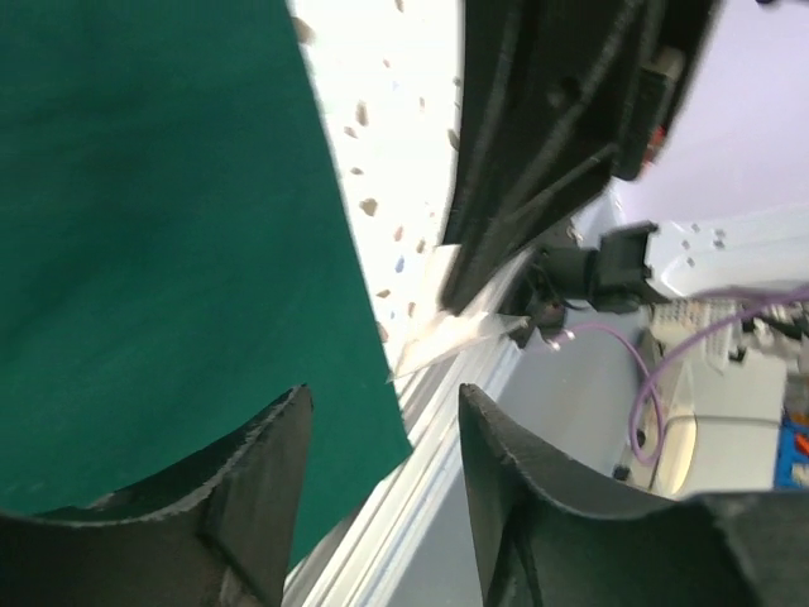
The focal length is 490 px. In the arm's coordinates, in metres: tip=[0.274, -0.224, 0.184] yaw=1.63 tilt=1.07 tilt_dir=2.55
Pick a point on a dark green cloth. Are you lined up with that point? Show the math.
Dark green cloth: pixel (181, 278)
Spot straight below the gripper: (156, 337)
Error right in the image ≈ 0.014 m
Error up in the image ≈ 0.031 m
Image right, in the arm's axes = (cos(yaw), sin(yaw)) = (cos(1.63), sin(1.63)) = (-0.059, 0.998)
Image up, in the arm's axes = (-sin(yaw), cos(yaw)) = (-0.998, -0.059)
Move = error right · image right + error up · image up = 0.014 · (-0.059, 0.998) + 0.031 · (-0.998, -0.059) = (-0.032, 0.012) m
Goal = tip + move = (0.274, -0.224) + (-0.032, 0.012) = (0.242, -0.212) m
Distance to move = √((-0.032)² + 0.012²) = 0.034 m
Lined up (within 0.02 m)? 0.034 ≥ 0.02, so no
